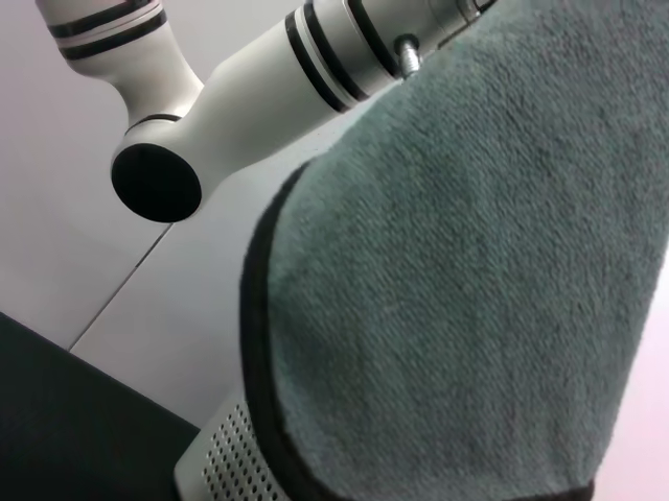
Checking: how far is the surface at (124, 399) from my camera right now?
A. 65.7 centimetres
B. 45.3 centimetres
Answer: A
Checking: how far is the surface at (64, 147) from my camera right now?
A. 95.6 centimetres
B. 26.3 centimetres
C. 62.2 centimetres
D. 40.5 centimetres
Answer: C
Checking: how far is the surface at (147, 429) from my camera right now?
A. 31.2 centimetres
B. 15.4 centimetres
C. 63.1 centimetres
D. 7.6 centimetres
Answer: C
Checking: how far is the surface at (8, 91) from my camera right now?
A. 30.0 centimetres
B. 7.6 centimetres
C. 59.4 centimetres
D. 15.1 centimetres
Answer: C
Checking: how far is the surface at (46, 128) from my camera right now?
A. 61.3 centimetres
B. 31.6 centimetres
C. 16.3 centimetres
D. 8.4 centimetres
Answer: A
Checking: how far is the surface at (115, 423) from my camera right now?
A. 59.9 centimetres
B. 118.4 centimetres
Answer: A
